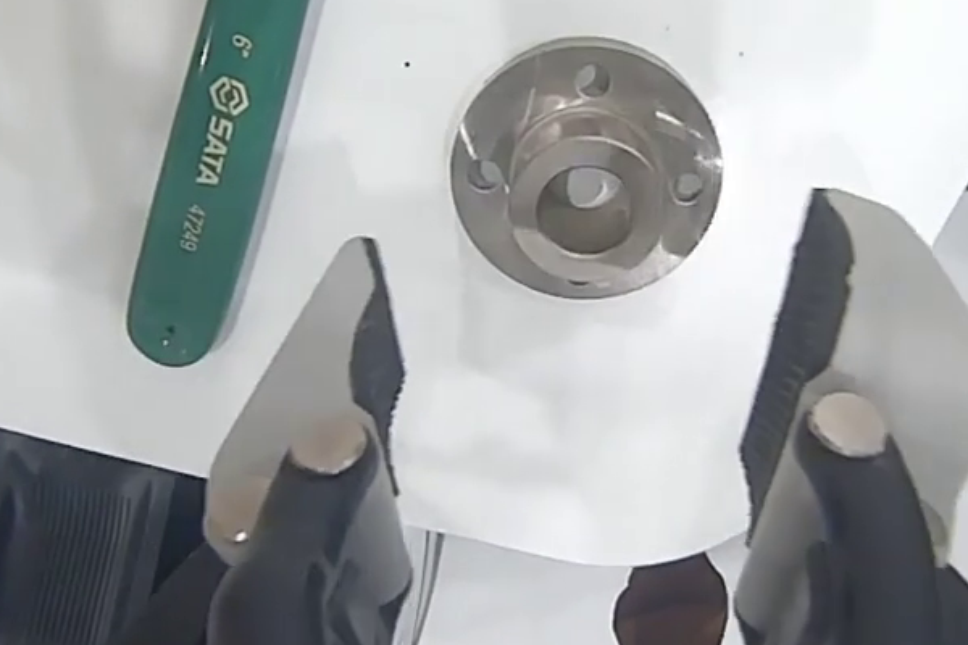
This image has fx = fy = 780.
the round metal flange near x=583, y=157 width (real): 5.3 centimeters
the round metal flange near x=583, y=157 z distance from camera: 15.0 centimeters
